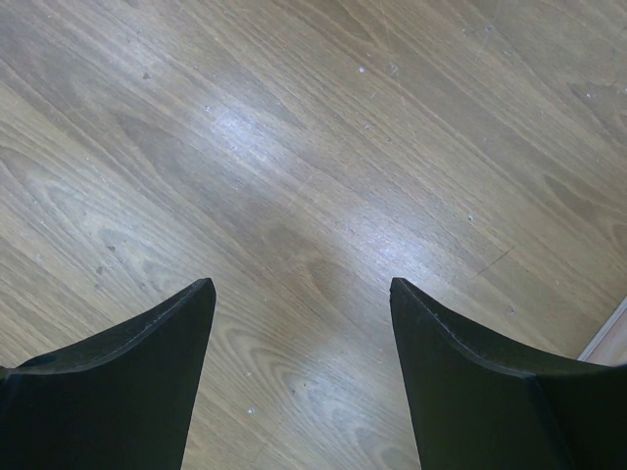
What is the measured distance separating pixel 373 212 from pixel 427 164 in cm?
4.8

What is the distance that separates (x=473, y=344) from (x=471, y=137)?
0.668ft

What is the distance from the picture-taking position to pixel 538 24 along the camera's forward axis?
0.252m

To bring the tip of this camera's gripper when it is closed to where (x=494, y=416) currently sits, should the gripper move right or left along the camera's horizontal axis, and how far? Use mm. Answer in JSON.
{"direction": "right", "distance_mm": 36}

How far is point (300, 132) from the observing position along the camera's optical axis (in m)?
0.251

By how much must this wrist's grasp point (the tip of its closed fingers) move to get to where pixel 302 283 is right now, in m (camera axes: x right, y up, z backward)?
(-0.003, -0.011, -0.104)

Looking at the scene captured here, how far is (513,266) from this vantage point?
0.255m

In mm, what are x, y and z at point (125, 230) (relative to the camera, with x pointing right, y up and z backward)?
(-125, 4, -251)

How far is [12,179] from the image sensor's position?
250 millimetres

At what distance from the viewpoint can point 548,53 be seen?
0.252 metres

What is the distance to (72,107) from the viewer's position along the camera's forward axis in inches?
9.81

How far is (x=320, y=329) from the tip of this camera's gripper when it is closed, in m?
0.113

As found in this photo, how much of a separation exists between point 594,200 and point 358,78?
0.581 feet

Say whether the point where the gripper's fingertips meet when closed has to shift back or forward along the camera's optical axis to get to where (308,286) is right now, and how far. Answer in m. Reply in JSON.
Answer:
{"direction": "forward", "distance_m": 0.104}

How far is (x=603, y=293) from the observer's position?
255mm

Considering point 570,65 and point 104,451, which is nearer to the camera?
point 104,451

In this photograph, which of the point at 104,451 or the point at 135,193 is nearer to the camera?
the point at 104,451

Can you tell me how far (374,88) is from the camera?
0.825 feet

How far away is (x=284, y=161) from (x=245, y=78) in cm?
6.0

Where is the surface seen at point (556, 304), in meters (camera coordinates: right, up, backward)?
(0.162, -0.045, -0.255)

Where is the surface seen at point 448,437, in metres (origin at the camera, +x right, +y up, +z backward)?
(0.030, -0.046, -0.087)

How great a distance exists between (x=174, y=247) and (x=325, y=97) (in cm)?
13.9

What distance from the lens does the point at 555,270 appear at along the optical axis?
0.255m

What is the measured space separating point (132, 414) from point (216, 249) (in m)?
0.172
